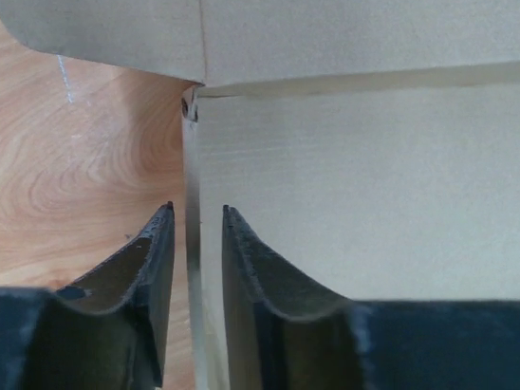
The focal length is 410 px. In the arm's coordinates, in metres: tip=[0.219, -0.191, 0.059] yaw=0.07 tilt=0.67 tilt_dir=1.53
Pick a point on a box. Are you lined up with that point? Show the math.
Box: at (388, 53)
Spot straight below the gripper: (190, 183)
Error right in the image ~ 0.062 m
Error up in the image ~ 0.058 m
Image right, in the arm's axes = (cos(yaw), sin(yaw)) = (cos(0.07), sin(0.07)) = (0.998, 0.070)
Image up, in the arm's axes = (-sin(yaw), cos(yaw)) = (-0.070, 0.998)
Move = error right * image right + error up * image up = 0.062 * (0.998, 0.070) + 0.058 * (-0.070, 0.998) = (0.058, 0.062) m
New position = tip + move = (0.219, -0.191) + (0.058, 0.062) = (0.277, -0.129) m
Distance to move = sqrt(0.058**2 + 0.062**2) = 0.085 m
Lined up (within 0.02 m)? 0.085 >= 0.02, so no
